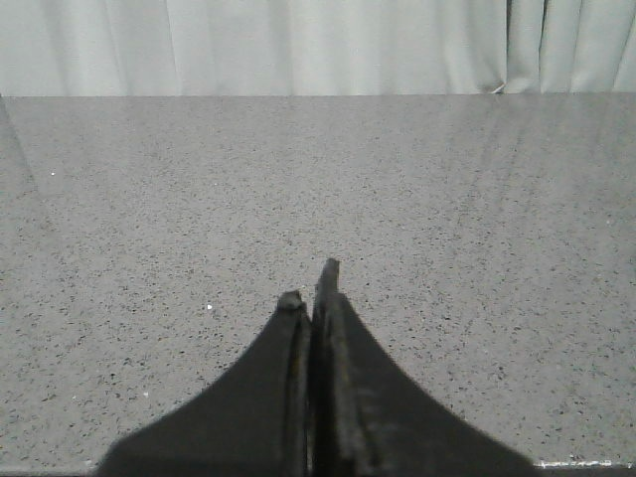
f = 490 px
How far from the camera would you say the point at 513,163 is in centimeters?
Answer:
56.7
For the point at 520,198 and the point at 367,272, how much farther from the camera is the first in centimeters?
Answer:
10.6
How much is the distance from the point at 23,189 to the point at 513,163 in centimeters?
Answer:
54.2
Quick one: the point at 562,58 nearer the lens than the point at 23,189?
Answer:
no
